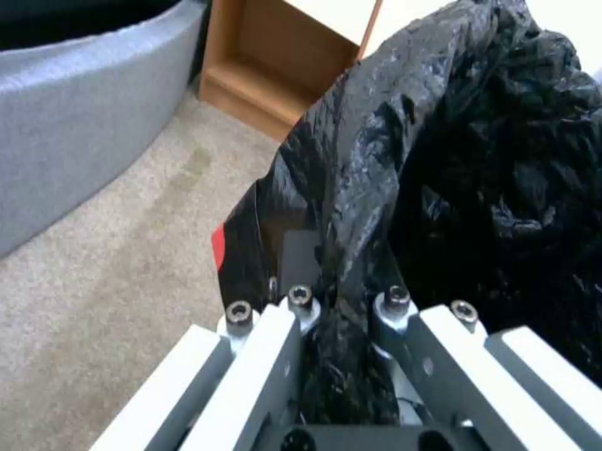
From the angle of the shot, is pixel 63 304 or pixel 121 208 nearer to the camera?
pixel 63 304

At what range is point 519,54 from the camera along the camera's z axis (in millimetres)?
156

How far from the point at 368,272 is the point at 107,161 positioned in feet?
1.780

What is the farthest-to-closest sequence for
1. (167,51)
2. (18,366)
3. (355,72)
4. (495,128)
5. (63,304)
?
(167,51) > (63,304) > (18,366) > (495,128) > (355,72)

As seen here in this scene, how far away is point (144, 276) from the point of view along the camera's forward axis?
46.0cm

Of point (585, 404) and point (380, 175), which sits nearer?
point (585, 404)

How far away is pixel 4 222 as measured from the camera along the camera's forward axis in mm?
359

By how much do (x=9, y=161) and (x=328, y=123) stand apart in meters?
0.395

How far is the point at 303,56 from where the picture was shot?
107.8 cm

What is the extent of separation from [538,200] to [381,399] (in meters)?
0.144

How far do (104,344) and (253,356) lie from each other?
391mm

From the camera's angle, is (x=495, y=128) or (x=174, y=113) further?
(x=174, y=113)

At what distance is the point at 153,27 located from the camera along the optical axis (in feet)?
1.789

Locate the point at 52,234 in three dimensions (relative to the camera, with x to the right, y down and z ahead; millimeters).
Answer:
(-361, 11, 439)

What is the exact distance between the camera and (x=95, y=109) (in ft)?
1.425

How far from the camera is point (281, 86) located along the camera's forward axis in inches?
39.65

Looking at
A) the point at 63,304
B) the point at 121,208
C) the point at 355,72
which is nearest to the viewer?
the point at 355,72

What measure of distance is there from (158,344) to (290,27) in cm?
91.2

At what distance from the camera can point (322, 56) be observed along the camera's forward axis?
3.501 feet

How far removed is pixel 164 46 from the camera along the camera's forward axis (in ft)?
1.840

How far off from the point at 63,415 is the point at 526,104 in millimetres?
450

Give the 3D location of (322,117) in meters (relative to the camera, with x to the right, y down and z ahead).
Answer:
(0.010, -0.036, 0.137)

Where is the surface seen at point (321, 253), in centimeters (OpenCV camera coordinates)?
(0.7, 0.8, 11.1)
